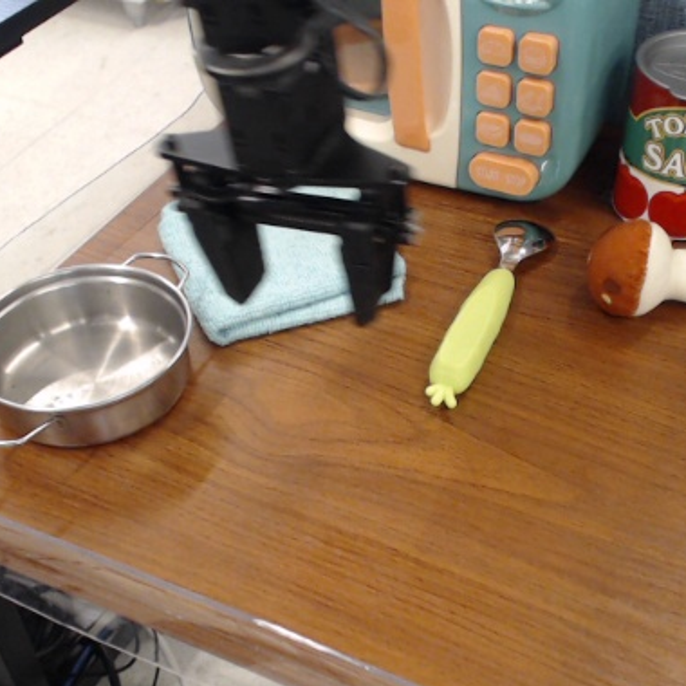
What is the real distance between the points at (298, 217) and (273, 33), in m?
0.077
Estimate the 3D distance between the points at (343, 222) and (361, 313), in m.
0.041
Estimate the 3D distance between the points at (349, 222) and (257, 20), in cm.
7.9
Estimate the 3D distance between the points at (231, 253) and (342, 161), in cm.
6.6
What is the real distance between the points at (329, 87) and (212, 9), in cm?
5.7
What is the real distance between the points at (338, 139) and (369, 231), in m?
0.040
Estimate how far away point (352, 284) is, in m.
0.418
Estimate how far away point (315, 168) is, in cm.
39.6
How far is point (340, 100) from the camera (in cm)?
40.8
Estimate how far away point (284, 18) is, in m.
0.354
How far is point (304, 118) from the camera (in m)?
0.383
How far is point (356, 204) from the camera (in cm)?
40.9
